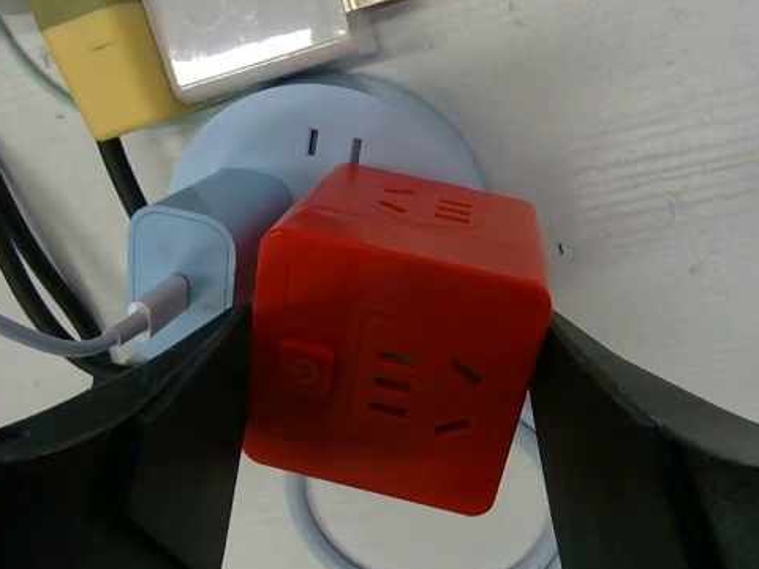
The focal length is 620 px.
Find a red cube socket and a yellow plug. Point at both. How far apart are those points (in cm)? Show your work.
Red cube socket: at (404, 302), depth ≈ 12.1 cm
Yellow plug: at (87, 2), depth ≈ 15.8 cm
Difference in the image plane ≈ 11.0 cm
Depth difference = 15.8 - 12.1 = 3.7 cm
Distance = √(difference in the image plane² + depth difference²) = √(11.0² + 3.7²) = 11.6 cm
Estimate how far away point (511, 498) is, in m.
0.240
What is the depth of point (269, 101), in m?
0.173
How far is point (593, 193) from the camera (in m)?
0.196
